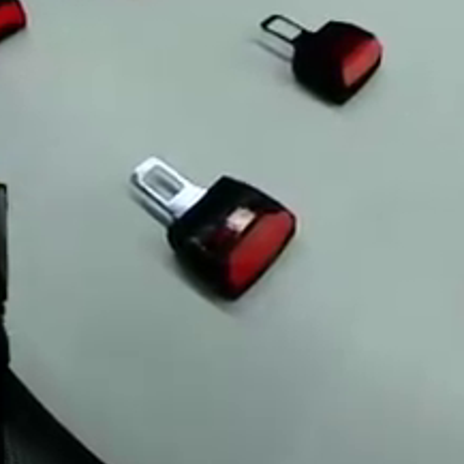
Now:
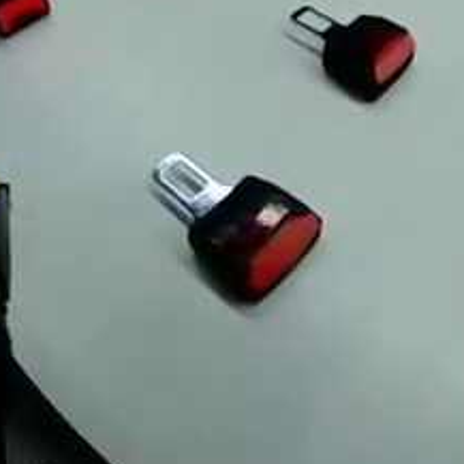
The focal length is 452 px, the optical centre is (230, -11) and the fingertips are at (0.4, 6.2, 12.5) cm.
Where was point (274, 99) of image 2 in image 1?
[245, 105]
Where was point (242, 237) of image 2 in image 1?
[219, 236]
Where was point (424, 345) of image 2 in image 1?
[403, 346]
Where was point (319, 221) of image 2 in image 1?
[293, 218]
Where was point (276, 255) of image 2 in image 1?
[253, 253]
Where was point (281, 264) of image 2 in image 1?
[258, 261]
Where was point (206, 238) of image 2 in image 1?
[185, 238]
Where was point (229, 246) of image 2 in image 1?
[208, 245]
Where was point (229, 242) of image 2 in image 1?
[208, 241]
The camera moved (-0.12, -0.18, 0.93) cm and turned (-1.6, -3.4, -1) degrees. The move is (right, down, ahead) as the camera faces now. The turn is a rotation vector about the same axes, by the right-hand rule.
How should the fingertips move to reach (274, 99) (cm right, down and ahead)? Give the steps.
Same point in image 1: (245, 105)
Lens distortion: small
Corrected for the turn = (245, 105) rotated by (1.6, 3.4, 1) degrees = (270, 93)
Shift in y = 93 - 99 = -6 px, too small to triangulate
Depth: about 27.5 cm
Right of the camera: about 2.8 cm
Down from the camera: about 6.9 cm
From the fingertips = (right, down, depth) - fingertips = (2.8, 6.9, 27.5) - (0.4, 6.2, 12.5) = (2.4, 0.7, 15.0) cm
Between the fingers? no
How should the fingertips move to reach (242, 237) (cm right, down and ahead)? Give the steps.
Same point in image 1: (219, 236)
Lens distortion: large, but it has little effect on this depth
Corrected for the turn = (219, 236) rotated by (1.6, 3.4, 1) degrees = (242, 220)
Shift in y = 220 - 237 = -17 px
Pixels from centre = 220 - (-11) = 231 px
Depth = (focal length * move down - pixels from centre * move ahead) / shift = (452 * (-0.18) - 231 * 0.93) / (-17) = (-81.36 - 214.83) / (-17) = -296.19 / (-17) = 17.4 cm
Right of the camera: about 0.5 cm
Down from the camera: about 10.8 cm
From the fingertips = (right, down, depth) - fingertips = (0.5, 10.8, 17.4) - (0.4, 6.2, 12.5) = (0.1, 4.6, 4.9) cm
Between the fingers? no
